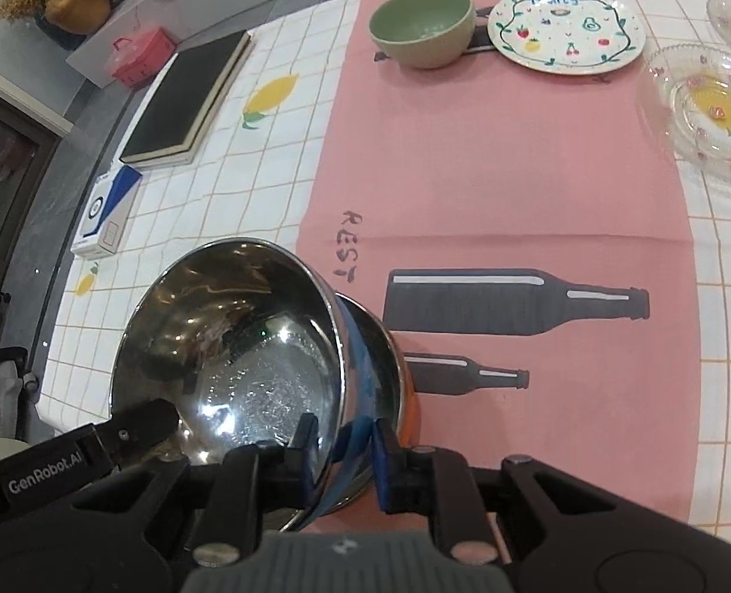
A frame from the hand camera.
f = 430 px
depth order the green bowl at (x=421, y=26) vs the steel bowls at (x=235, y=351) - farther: green bowl
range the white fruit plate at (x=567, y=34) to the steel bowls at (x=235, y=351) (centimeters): 37.0
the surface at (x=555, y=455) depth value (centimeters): 22.0
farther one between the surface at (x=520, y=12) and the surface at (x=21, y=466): surface at (x=520, y=12)
